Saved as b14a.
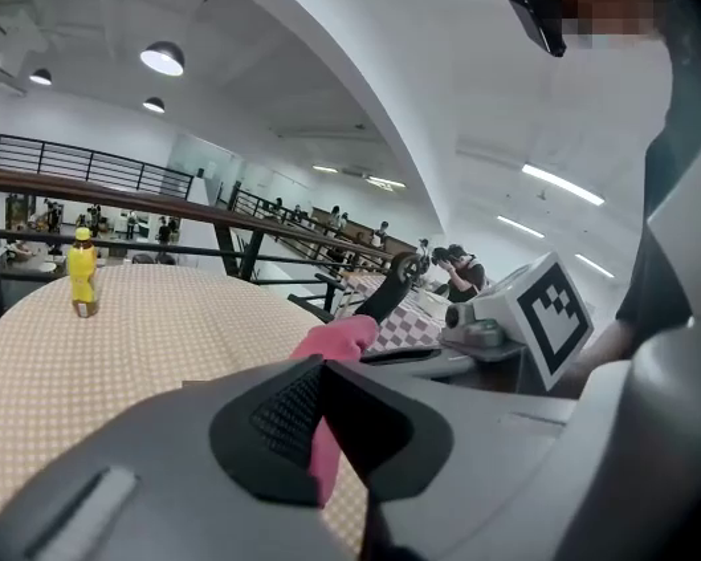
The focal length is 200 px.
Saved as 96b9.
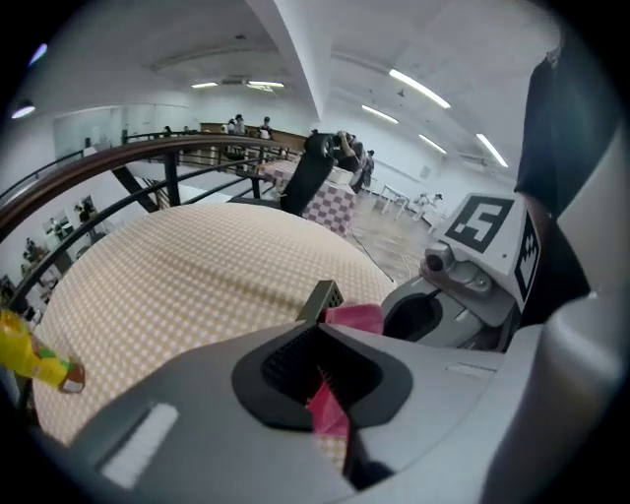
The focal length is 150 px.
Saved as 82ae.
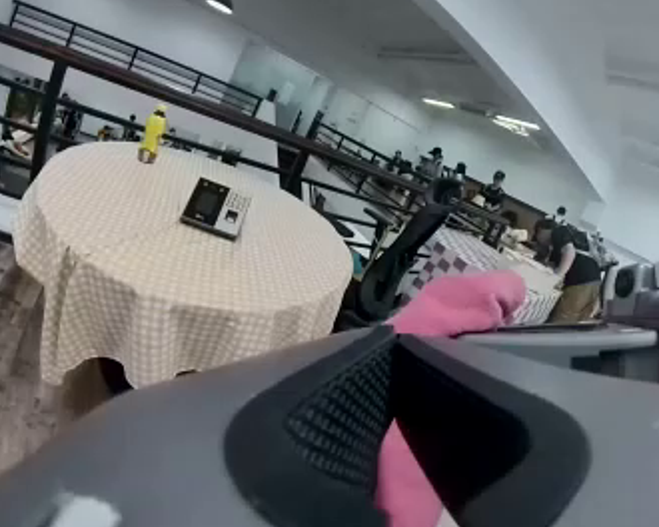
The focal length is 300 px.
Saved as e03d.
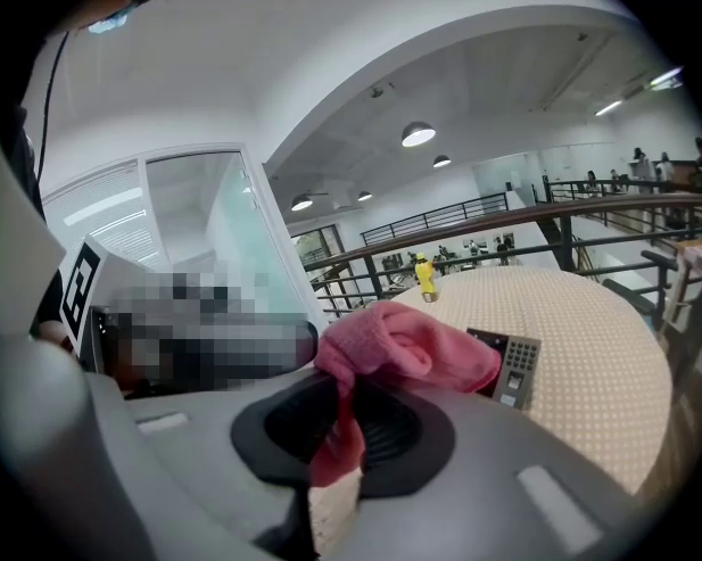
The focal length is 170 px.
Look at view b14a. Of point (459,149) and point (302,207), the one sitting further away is point (302,207).
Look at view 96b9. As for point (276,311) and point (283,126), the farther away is point (283,126).
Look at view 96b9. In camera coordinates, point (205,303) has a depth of 0.8 ft.
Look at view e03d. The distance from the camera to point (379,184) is 19.4 ft.
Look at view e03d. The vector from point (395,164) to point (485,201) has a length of 11.6 ft.
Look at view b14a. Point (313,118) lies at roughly 14.2 ft from the camera.
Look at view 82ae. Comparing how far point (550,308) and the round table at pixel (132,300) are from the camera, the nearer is the round table at pixel (132,300).
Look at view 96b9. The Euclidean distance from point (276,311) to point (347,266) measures 0.9 ft.
